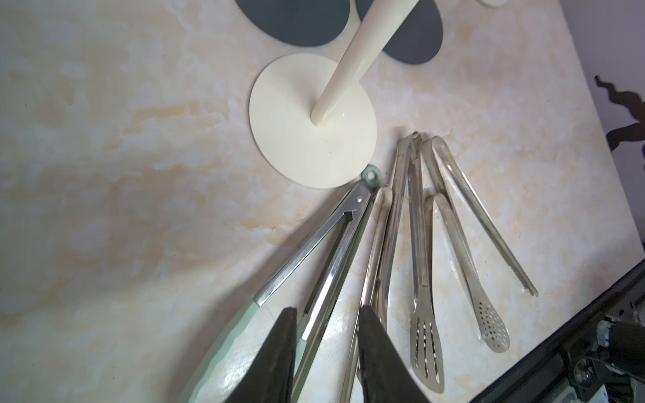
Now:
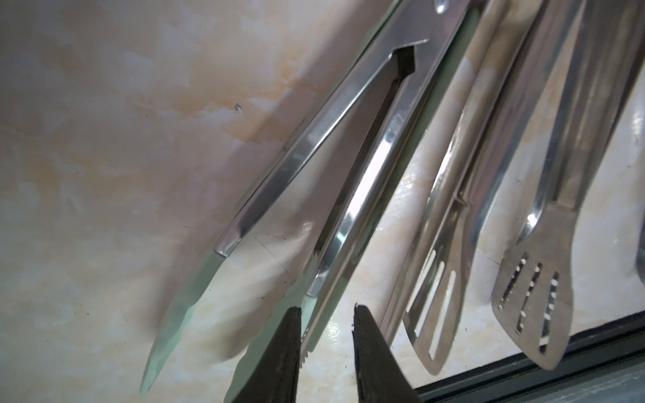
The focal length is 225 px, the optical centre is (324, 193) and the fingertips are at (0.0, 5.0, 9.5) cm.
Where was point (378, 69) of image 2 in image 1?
[339, 218]
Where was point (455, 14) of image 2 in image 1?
[364, 202]
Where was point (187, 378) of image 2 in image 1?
out of view
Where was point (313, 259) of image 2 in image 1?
[304, 316]
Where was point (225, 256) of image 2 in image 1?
[260, 305]
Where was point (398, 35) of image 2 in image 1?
[346, 207]
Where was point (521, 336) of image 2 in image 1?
[428, 379]
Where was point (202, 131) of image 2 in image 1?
[252, 238]
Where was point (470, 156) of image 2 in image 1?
[379, 259]
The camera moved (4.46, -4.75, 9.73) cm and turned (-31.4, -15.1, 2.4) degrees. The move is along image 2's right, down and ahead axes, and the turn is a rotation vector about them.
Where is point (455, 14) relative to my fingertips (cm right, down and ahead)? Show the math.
Same point in image 1: (364, 202)
Lens distortion: small, but non-square pixels can throw off triangulation
Depth ≈ 8.1 cm
Right of the camera ≈ 4.7 cm
Down from the camera ≈ -6.0 cm
From the fingertips = (right, down, depth) − fingertips = (4.7, -6.0, 8.1) − (0.0, 5.0, 9.5) = (4.7, -11.0, -1.4) cm
Is that point where the fingertips would close? no
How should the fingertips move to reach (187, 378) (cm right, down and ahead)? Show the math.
Same point in image 1: out of view, so can't triangulate
Depth ≈ 15.6 cm
Right of the camera ≈ -9.6 cm
Down from the camera ≈ 12.1 cm
From the fingertips = (right, down, depth) − fingertips = (-9.6, 12.1, 15.6) − (0.0, 5.0, 9.5) = (-9.6, 7.1, 6.1) cm
Is that point where the fingertips would close? no
